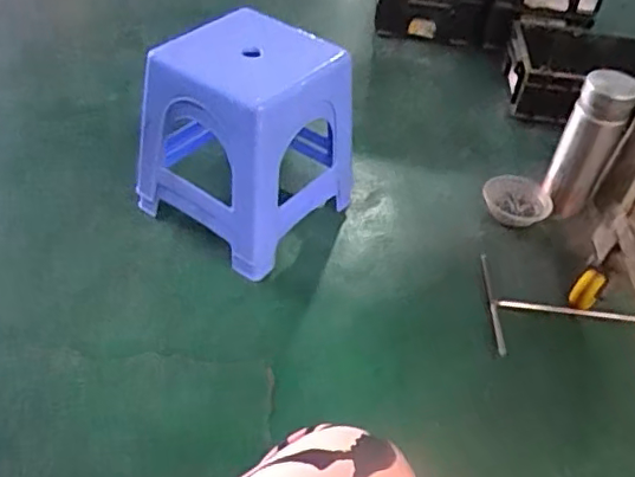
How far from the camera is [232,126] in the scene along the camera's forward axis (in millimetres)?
916

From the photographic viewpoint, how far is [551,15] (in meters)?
1.66

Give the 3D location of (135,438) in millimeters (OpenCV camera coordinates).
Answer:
(-233, 256, 847)

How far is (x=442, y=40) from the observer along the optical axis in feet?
5.74

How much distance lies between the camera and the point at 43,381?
875mm

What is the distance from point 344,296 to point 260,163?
0.24 meters

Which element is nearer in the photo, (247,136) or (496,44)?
(247,136)

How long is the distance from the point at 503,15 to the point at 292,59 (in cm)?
95.9

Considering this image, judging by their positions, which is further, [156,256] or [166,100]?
[156,256]

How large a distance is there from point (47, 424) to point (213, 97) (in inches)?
18.93

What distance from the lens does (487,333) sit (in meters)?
1.00

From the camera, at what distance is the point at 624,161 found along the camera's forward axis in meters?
1.17

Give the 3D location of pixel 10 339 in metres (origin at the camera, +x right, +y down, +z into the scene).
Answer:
(-0.421, 0.138, 0.893)

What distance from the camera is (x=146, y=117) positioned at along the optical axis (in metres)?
0.97

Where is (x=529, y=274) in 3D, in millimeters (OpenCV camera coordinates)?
(337, 56, 1088)

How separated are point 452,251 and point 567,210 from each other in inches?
10.34

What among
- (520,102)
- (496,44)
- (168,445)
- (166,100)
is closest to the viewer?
(168,445)

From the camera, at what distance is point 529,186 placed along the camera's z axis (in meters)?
1.23

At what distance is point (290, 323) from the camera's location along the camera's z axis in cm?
98.6

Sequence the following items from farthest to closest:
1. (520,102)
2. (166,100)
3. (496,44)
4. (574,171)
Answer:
(496,44) → (520,102) → (574,171) → (166,100)

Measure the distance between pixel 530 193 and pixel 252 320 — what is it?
568mm

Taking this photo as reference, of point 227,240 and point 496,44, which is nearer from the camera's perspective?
point 227,240

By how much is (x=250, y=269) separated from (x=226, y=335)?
0.372ft
